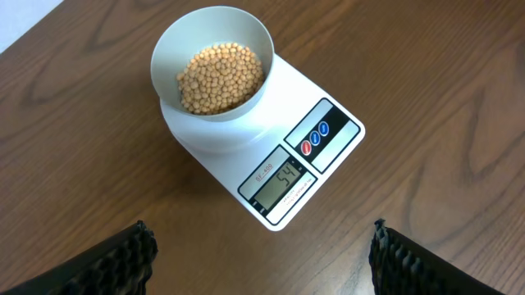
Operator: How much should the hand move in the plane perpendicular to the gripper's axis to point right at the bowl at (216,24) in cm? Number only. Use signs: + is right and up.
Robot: [-5.2, +6.5]
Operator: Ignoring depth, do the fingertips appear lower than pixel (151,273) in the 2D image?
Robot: no
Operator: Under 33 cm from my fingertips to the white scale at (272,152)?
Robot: yes
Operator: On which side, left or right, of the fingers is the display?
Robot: right
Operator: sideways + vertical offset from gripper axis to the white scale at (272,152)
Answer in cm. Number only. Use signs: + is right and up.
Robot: [+0.9, -5.9]
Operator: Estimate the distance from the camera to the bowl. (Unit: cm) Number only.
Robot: 28.2
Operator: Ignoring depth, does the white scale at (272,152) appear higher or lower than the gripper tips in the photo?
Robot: higher
